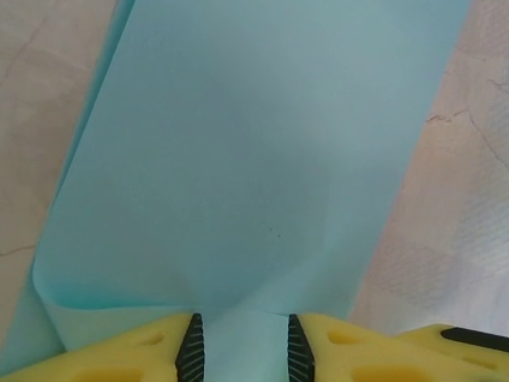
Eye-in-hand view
Estimate the left/right move needed to align the gripper with the paper seen at (271, 133).
Right: 0.2 in
Please tell me the depth of the paper seen at (271, 133) as seen from the camera.
Approx. 3.8 in
Looking through the gripper camera, what's the vertical distance between the gripper's aim line and the paper seen at (271, 133)?
Up: 1.4 in
